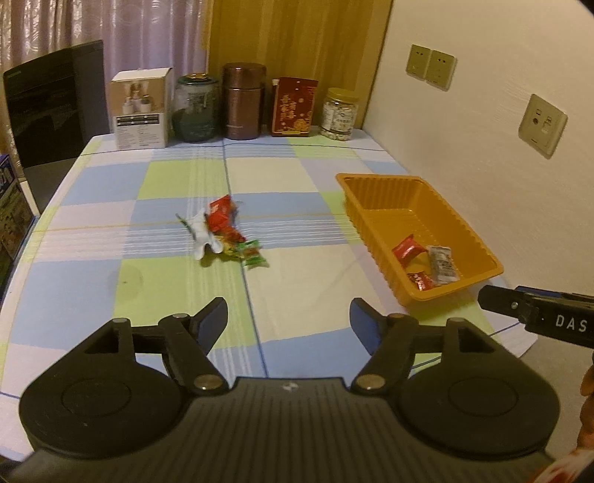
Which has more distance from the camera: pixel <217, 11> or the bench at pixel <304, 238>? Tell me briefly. The more distant is pixel <217, 11>.
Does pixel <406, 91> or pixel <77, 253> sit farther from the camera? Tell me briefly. Farther: pixel <406, 91>
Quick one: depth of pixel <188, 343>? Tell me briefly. I'd estimate 3.1 in.
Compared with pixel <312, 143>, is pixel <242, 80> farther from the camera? No
